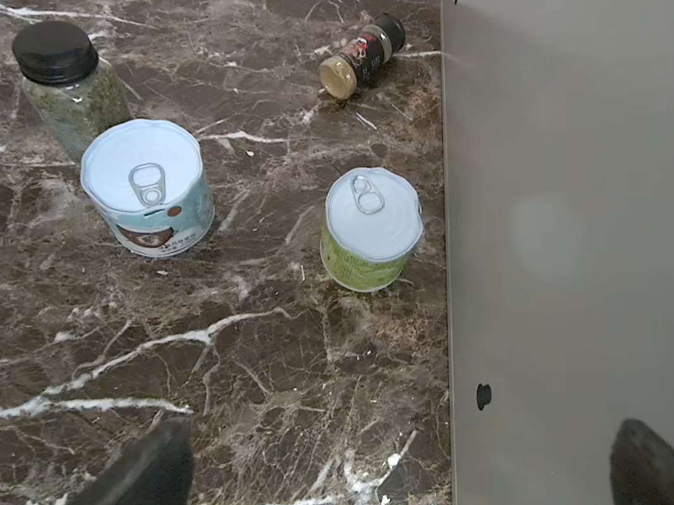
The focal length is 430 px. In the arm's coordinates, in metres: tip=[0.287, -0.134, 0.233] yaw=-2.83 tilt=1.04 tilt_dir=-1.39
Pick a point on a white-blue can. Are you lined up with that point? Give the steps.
White-blue can: pixel (145, 184)
Where the gripper would land if lowered vertically: (319, 482)
Gap right in the picture: about -0.135 m
Gap up in the picture: about 0.160 m
Picture right, in the arm's axes = (cos(yaw), sin(yaw)) = (cos(-2.83), sin(-2.83)) = (-0.952, -0.307)
Picture up, in the arm's axes = (-sin(yaw), cos(yaw)) = (0.307, -0.952)
Move = gap right * picture right + gap up * picture up = -0.135 * (-0.952, -0.307) + 0.160 * (0.307, -0.952) = (0.178, -0.111) m
Goal = tip + move = (0.287, -0.134) + (0.178, -0.111) = (0.465, -0.245) m
Length of the move = sqrt(0.178^2 + (-0.111)^2) = 0.210 m
Lined up (within 0.02 m)? 0.210 >= 0.02, so no
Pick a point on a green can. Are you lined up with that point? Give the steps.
Green can: pixel (373, 204)
Where the gripper would land if lowered vertically: (319, 482)
Gap right in the picture: about 0.021 m
Gap up in the picture: about 0.166 m
Picture right, in the arm's axes = (cos(yaw), sin(yaw)) = (cos(-2.83), sin(-2.83)) = (-0.952, -0.307)
Picture up, in the arm's axes = (-sin(yaw), cos(yaw)) = (0.307, -0.952)
Move = gap right * picture right + gap up * picture up = 0.021 * (-0.952, -0.307) + 0.166 * (0.307, -0.952) = (0.031, -0.164) m
Goal = tip + move = (0.287, -0.134) + (0.031, -0.164) = (0.318, -0.298) m
Length of the move = sqrt(0.031^2 + (-0.164)^2) = 0.167 m
Lined up (within 0.02 m)? 0.167 >= 0.02, so no
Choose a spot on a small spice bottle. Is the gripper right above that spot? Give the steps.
Small spice bottle: pixel (73, 91)
Where the gripper would land if lowered vertically: (319, 482)
Gap right in the picture: about -0.185 m
Gap up in the picture: about 0.205 m
Picture right, in the arm's axes = (cos(yaw), sin(yaw)) = (cos(-2.83), sin(-2.83)) = (-0.952, -0.307)
Picture up, in the arm's axes = (-sin(yaw), cos(yaw)) = (0.307, -0.952)
Move = gap right * picture right + gap up * picture up = -0.185 * (-0.952, -0.307) + 0.205 * (0.307, -0.952) = (0.239, -0.138) m
Goal = tip + move = (0.287, -0.134) + (0.239, -0.138) = (0.526, -0.272) m
Length of the move = sqrt(0.239^2 + (-0.138)^2) = 0.276 m
Lined up (within 0.02 m)? 0.276 >= 0.02, so no
